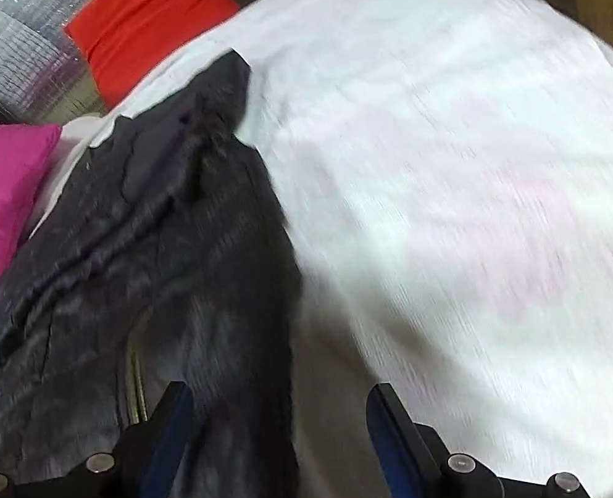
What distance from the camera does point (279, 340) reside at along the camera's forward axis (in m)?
0.161

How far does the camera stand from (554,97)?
0.620ft

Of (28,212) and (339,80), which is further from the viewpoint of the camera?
(28,212)

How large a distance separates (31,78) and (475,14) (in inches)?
47.02

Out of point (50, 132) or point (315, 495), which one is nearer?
point (315, 495)

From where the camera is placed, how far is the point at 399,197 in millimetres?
205

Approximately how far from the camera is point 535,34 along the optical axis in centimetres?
22.3

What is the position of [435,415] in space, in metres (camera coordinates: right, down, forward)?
(0.057, 0.069, 0.145)

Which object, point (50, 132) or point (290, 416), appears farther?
point (50, 132)

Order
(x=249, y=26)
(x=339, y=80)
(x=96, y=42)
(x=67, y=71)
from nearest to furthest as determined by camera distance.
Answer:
1. (x=339, y=80)
2. (x=249, y=26)
3. (x=96, y=42)
4. (x=67, y=71)

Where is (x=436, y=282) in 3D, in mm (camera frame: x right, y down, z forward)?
(61, 15, 173)

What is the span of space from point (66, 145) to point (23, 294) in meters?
0.466

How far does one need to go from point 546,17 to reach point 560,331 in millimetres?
272

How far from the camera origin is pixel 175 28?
71.1 centimetres

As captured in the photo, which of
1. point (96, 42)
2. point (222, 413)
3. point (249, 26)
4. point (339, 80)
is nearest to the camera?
point (222, 413)

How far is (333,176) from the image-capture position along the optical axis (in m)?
0.236

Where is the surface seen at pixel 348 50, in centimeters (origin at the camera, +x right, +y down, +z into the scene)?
(4.2, -18.7, 32.1)

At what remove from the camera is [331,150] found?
0.250m

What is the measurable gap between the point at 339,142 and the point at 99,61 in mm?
852

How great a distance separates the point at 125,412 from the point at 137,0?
0.944m

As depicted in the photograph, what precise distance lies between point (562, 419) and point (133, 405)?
20.0 cm

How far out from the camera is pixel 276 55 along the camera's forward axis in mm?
393

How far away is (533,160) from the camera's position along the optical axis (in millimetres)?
178
